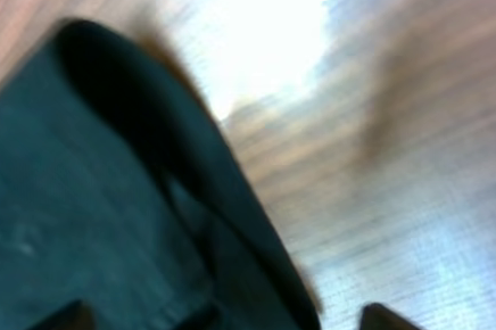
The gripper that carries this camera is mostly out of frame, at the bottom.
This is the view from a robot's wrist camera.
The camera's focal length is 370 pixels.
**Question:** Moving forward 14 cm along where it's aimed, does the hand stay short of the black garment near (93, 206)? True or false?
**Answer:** False.

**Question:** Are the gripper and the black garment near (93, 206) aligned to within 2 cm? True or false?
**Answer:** False.

